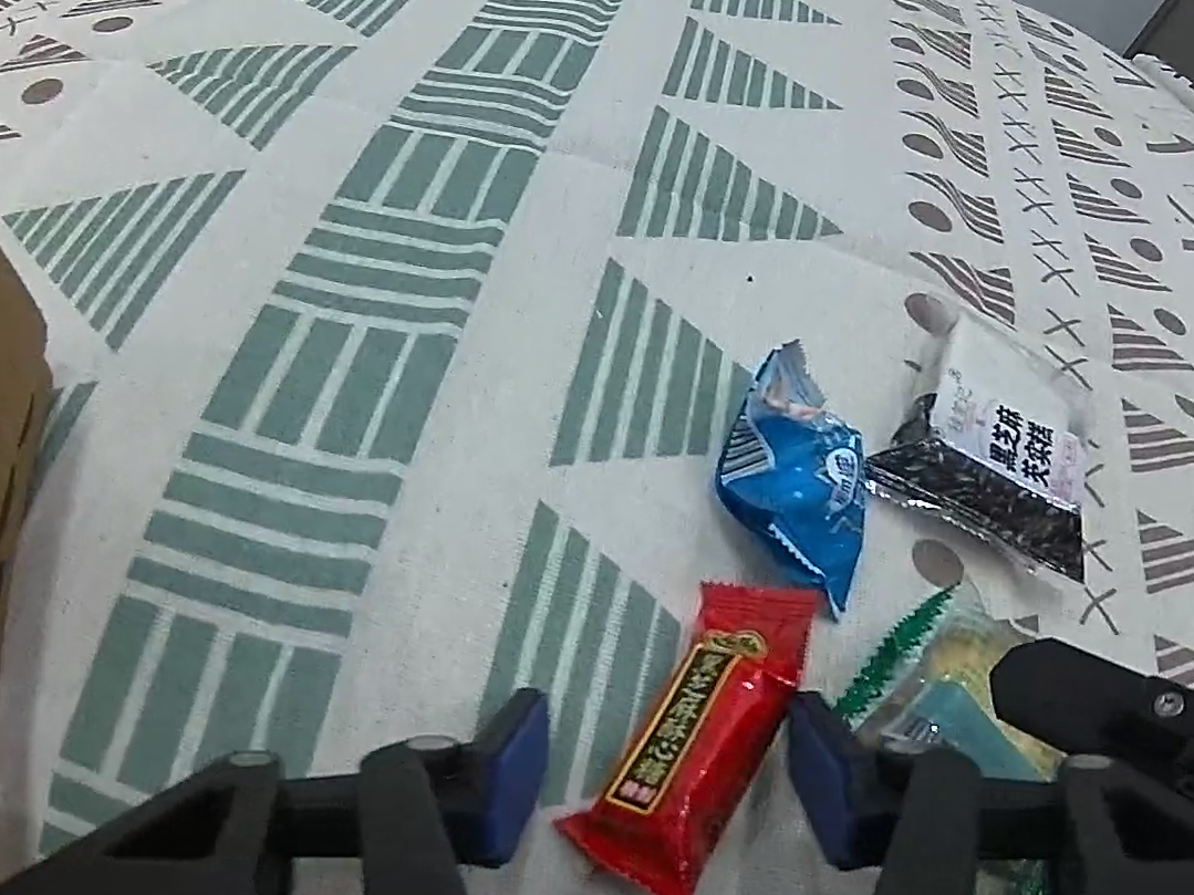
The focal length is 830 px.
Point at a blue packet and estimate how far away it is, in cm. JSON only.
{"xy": [793, 461], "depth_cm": 17.4}
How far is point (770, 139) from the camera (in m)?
0.272
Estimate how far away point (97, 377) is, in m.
0.162
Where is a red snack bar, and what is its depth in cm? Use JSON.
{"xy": [665, 807], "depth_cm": 13.9}
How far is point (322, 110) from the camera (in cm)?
22.4
